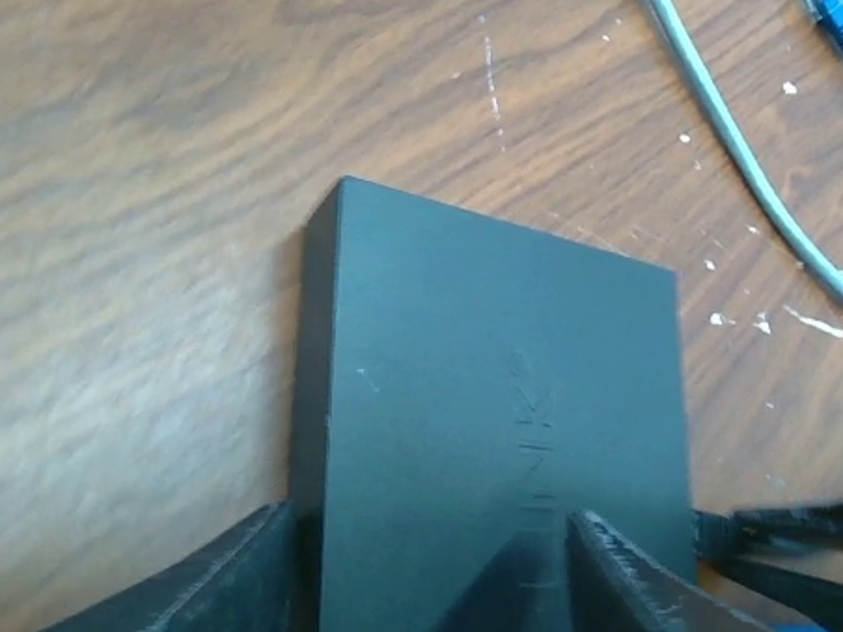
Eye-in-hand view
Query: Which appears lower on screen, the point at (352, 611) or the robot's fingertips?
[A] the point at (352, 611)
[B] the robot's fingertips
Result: A
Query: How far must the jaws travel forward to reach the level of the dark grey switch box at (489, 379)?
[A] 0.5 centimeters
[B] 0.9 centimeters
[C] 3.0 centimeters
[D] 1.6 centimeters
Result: C
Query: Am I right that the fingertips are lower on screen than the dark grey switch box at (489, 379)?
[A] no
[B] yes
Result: B
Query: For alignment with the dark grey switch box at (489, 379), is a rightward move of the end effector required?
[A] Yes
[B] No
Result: A
